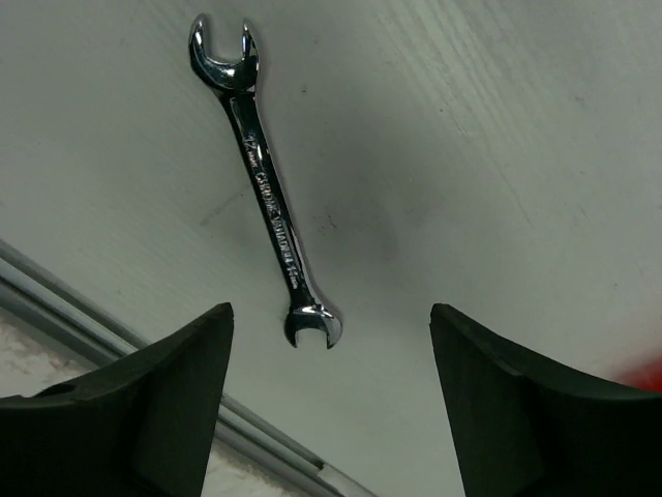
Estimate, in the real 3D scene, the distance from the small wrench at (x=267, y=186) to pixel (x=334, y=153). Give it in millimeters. 29
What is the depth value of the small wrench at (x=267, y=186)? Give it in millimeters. 158
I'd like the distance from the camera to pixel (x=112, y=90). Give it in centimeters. 14.2
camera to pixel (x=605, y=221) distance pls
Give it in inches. 6.8
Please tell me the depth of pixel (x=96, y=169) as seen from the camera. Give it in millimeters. 157
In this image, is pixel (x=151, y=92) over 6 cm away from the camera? Yes.
